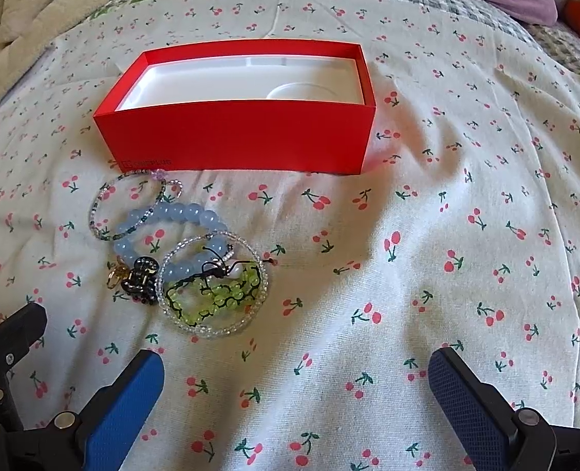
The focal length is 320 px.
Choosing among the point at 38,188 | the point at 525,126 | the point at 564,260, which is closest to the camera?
the point at 564,260

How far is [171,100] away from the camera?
7.96 inches

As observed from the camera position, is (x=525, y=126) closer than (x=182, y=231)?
No

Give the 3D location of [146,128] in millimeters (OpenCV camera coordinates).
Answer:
(-91, -70, 179)

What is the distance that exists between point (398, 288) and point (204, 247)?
114mm

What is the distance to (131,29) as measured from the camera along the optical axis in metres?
0.34

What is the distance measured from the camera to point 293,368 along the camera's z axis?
0.13 meters

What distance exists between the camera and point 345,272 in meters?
0.15

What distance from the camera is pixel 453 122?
231 millimetres

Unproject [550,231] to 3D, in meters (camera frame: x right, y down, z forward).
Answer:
(0.199, -0.008, 0.182)

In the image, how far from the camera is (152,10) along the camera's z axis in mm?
337

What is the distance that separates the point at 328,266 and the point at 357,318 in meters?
0.03

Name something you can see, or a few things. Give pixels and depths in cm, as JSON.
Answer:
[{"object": "cherry-print sheet", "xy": [450, 259], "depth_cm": 17.2}]

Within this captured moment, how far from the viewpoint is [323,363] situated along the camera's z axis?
14.2 cm

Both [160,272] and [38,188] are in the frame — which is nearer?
[160,272]

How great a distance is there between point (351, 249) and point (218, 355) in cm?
9.0

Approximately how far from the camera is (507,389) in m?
0.13

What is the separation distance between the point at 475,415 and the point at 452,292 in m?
0.11
